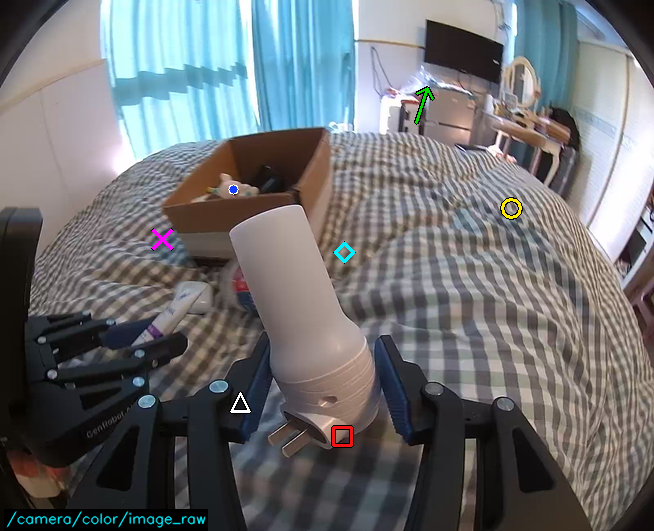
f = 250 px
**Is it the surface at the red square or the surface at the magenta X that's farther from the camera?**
surface at the magenta X

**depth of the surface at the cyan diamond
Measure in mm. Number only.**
314

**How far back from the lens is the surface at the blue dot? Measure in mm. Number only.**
355

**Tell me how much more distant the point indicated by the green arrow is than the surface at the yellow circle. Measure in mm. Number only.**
1059

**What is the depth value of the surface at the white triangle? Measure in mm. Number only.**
70

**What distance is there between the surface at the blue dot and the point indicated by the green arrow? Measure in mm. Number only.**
1849

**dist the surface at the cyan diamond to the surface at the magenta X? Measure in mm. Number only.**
277

